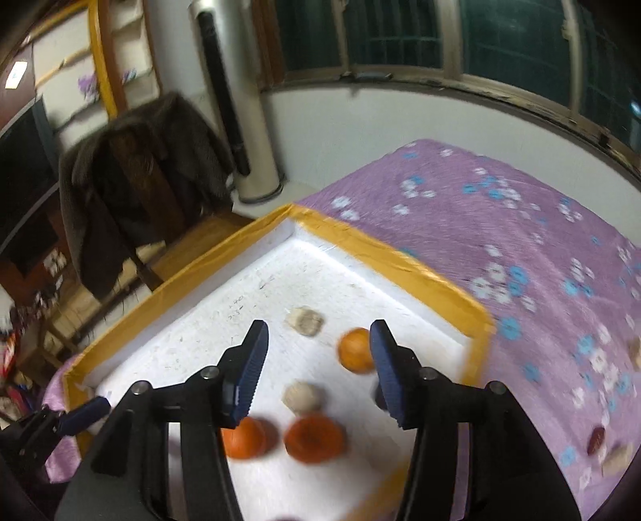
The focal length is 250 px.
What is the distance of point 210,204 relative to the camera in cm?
86.9

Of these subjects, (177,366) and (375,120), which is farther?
(375,120)

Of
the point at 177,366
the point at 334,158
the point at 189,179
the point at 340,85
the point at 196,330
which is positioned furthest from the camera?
the point at 334,158

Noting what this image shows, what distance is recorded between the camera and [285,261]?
243 mm

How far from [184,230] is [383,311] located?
0.84 meters

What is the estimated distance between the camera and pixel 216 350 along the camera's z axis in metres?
0.18

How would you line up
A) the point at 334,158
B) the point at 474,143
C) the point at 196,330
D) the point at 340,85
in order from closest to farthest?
the point at 196,330, the point at 474,143, the point at 340,85, the point at 334,158

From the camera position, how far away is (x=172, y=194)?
721 mm

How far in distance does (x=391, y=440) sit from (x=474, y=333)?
0.09 m

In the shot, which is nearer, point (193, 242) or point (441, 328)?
point (441, 328)

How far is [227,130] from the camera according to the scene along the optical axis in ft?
4.47

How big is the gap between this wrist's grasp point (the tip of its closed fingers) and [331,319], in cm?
6.7

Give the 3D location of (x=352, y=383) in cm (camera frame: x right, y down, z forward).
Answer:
(2.4, 8.3, 15.7)

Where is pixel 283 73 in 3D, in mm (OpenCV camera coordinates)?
(-245, -1378, 1383)

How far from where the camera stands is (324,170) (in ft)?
5.37

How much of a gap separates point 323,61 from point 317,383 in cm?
168.9

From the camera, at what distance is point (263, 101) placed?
155.2 cm

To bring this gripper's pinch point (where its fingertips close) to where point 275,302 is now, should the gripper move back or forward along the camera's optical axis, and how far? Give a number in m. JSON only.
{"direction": "forward", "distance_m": 0.082}

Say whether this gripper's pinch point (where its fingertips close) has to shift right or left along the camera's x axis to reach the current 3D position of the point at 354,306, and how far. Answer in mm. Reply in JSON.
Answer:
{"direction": "right", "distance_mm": 29}

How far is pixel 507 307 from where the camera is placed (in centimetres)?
17.7

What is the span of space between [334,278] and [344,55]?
1.44 metres

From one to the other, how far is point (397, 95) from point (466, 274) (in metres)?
1.13

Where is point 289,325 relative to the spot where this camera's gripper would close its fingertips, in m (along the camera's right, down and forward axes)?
(-0.024, 0.013, 0.066)

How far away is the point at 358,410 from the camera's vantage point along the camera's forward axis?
0.14 metres

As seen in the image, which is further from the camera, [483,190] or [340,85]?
[340,85]

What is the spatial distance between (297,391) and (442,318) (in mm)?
119

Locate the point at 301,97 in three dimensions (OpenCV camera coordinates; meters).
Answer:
(-0.104, -1.072, 1.323)
